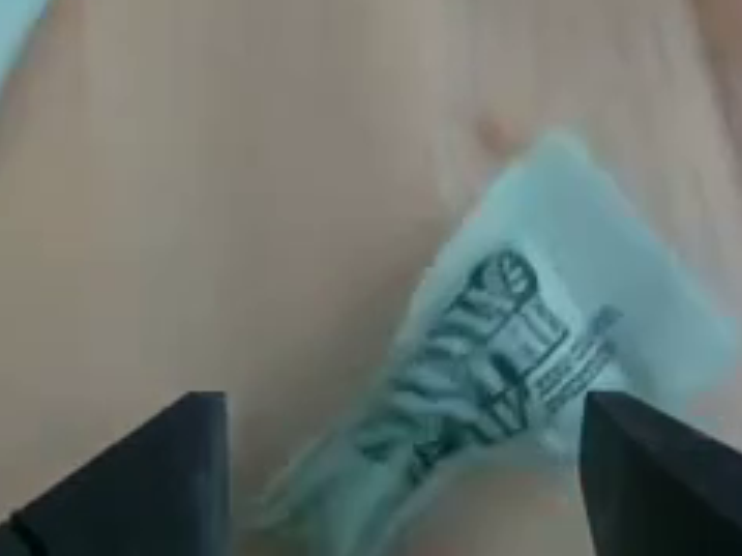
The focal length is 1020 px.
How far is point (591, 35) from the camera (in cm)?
14.4
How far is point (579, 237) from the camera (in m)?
0.12
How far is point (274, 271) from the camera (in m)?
0.12
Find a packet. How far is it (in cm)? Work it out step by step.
Location: (563, 312)
Endpoints: (289, 542), (657, 237)
Size in pixels = sqrt((657 - 289)^2 + (542 - 237)^2) = 478 px
Actual size ≈ 5.5 cm
Depth = focal length * actual size / size in pixels = 1020 * 5.5 / 478 = 11.7 cm
